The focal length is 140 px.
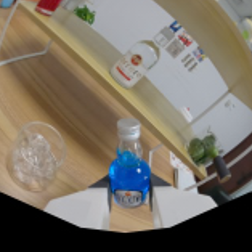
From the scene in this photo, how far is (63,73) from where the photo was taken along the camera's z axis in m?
0.368

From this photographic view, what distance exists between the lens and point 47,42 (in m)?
0.384

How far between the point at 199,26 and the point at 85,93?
0.345m

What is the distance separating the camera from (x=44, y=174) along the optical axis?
0.430 ft

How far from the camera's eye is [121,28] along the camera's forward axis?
1.592 metres

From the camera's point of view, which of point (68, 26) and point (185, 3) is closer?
point (185, 3)

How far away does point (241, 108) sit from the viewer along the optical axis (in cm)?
183.2

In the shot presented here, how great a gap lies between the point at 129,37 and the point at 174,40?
0.629 meters

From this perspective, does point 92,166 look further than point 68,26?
Yes

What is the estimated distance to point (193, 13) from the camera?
146mm

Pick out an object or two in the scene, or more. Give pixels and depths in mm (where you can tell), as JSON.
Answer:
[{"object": "wooden shelf", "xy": [155, 98]}, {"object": "red label", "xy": [135, 63], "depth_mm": 156}]

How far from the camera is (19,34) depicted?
11.14 inches

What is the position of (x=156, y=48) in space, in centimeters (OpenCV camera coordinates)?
(3.8, -9.3, 15.0)

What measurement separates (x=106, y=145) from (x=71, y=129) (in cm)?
9.5

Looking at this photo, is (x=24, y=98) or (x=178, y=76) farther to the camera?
(x=178, y=76)

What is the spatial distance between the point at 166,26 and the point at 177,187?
6.205ft

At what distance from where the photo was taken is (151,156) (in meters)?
0.446

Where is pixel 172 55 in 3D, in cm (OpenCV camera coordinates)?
(65.0, -95.4, 167.7)
